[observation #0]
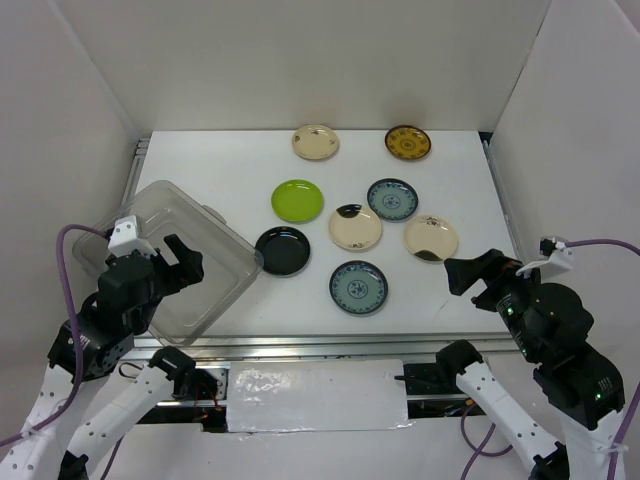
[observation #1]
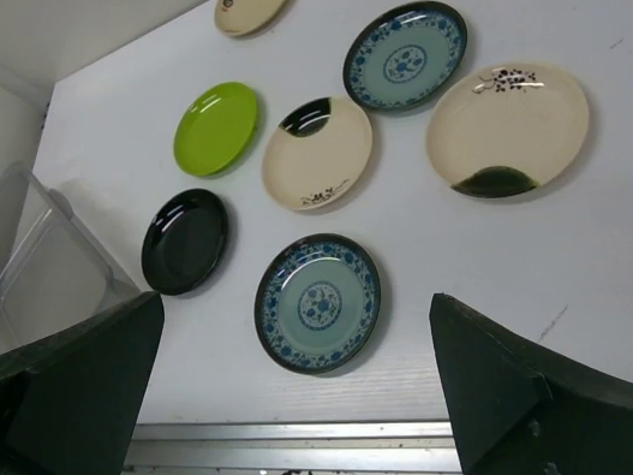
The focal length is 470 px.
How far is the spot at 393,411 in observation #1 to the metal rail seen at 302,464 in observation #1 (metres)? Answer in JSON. {"answer_m": 0.109}
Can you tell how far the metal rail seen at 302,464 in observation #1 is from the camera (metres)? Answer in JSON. {"answer_m": 0.461}
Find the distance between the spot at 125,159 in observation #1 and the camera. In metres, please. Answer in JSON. {"answer_m": 0.784}
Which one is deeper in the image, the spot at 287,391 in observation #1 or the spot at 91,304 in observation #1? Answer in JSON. {"answer": "spot at 91,304 in observation #1"}
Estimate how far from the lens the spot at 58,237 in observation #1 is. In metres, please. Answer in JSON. {"answer_m": 0.801}
